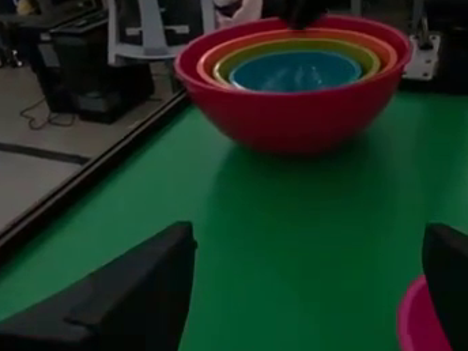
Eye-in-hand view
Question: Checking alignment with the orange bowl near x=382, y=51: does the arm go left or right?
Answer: Right.

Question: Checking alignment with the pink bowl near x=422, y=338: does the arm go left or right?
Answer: Right.

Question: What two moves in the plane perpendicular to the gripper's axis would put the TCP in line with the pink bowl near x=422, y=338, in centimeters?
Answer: Right by 7.5 cm; down by 12.9 cm.

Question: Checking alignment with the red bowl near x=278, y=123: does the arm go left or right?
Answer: Left.

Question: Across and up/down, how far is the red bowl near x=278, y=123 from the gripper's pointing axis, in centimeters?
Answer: Left by 1.2 cm; down by 4.6 cm.

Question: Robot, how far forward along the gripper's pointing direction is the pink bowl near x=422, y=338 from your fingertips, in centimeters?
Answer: Roughly 11.7 cm.

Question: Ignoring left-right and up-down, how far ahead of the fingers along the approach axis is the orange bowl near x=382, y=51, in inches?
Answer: Roughly 16.8 in.

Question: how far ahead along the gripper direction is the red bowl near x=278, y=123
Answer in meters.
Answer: Roughly 0.314 m.

